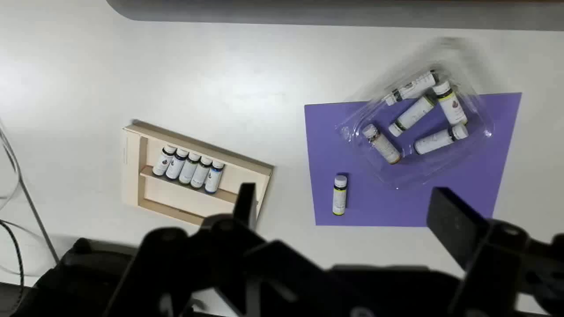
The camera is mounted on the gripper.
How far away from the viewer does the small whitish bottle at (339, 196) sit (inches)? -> Its depth is about 23.4 inches.
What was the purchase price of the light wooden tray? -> The photo cannot show its price.
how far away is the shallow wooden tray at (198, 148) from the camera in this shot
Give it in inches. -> Maybe 23.9 inches.
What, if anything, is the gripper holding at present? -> The gripper does not appear to be holding anything.
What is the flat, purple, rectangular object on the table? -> A purple mat or sheet.
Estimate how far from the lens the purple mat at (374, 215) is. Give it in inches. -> The camera is 25.0 inches from the purple mat at (374, 215).
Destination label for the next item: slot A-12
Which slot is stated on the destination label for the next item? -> The destination label states slot A-12.
